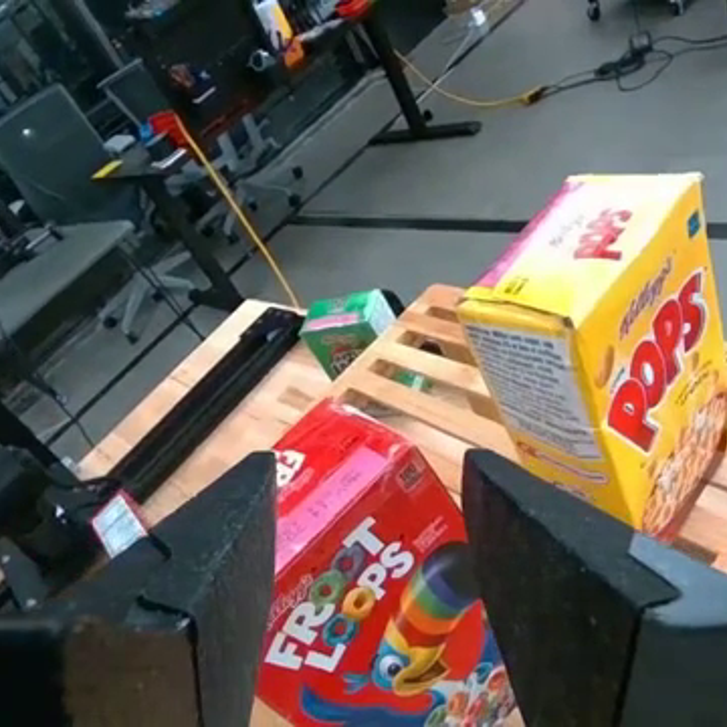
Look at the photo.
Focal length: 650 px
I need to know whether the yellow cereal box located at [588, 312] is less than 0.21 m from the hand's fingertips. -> yes
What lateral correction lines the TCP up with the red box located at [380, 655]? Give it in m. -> right by 0.008 m
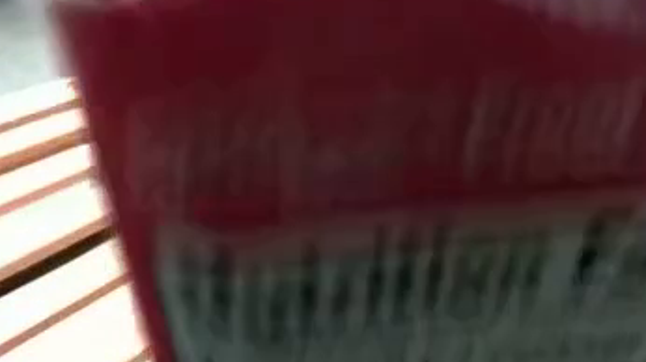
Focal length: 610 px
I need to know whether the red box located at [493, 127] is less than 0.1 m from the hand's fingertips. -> yes
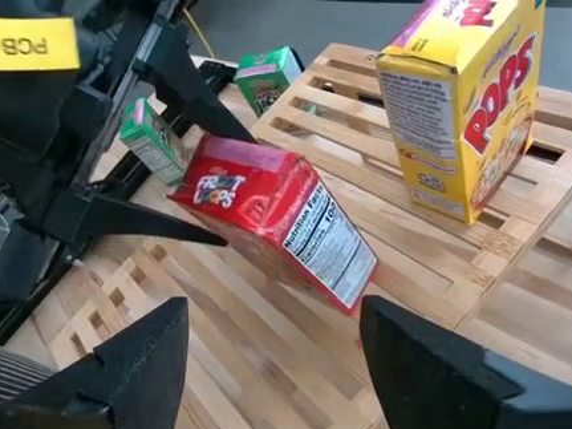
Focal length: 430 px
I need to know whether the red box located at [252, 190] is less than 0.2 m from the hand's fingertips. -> yes
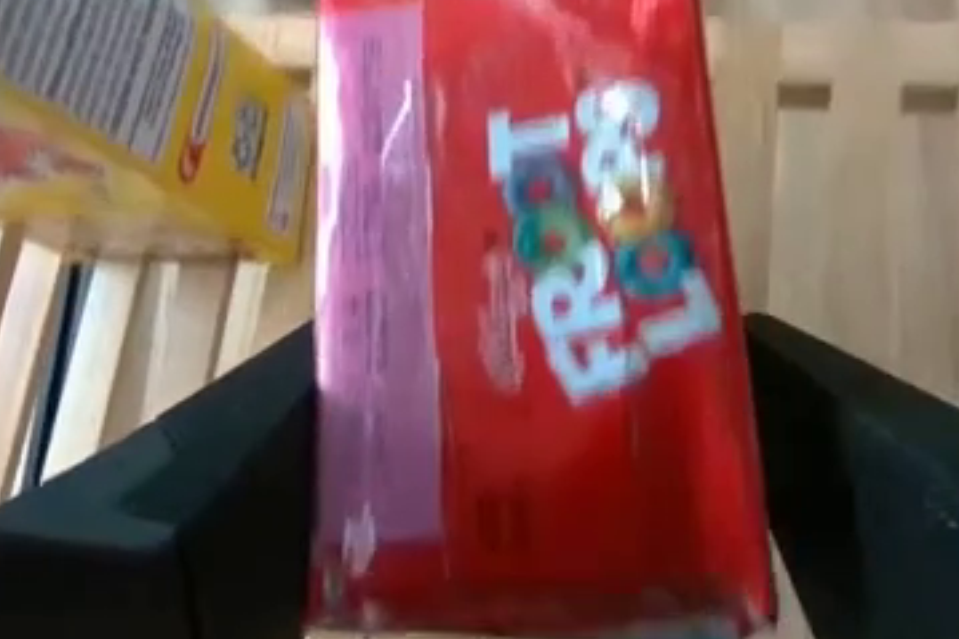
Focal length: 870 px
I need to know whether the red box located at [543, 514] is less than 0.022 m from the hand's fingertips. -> no
